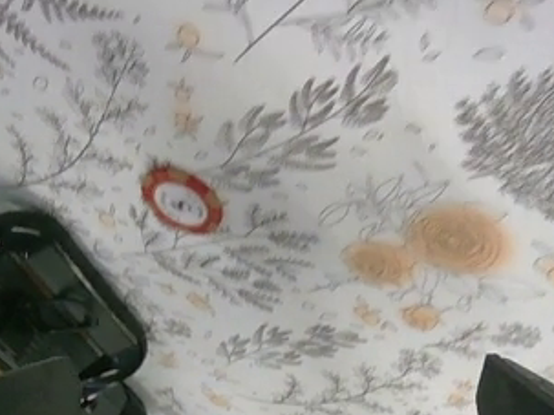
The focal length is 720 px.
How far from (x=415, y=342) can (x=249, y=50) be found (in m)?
0.168

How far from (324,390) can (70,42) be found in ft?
0.779

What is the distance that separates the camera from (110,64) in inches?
11.27

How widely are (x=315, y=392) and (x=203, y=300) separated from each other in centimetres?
9.1

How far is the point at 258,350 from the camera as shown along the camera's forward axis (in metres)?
0.406

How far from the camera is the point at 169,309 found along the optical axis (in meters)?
0.410

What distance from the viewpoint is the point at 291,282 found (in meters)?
0.346

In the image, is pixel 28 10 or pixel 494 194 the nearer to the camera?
pixel 494 194

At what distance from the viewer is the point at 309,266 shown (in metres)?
0.331

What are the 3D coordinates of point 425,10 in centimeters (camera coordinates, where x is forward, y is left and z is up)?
(22.1, -4.4, 5.8)

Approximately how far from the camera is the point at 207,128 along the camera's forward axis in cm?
29.2

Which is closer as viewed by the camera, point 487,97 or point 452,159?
point 487,97

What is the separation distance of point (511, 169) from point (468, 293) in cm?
7.3

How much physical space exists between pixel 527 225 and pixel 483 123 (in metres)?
0.048

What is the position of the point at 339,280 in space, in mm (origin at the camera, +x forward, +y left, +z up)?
(331, -29, -34)

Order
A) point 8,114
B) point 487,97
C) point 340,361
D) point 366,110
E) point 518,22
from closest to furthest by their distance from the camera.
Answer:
point 518,22, point 487,97, point 366,110, point 8,114, point 340,361

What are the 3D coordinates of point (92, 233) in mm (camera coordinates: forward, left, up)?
(381, 97, -14)

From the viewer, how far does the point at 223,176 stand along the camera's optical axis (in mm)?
309

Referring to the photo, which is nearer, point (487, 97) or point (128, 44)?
point (487, 97)

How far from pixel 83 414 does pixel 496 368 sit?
383 millimetres

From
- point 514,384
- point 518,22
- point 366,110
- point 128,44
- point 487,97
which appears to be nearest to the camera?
point 514,384

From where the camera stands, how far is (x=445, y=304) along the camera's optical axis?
1.035ft

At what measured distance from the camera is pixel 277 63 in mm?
256
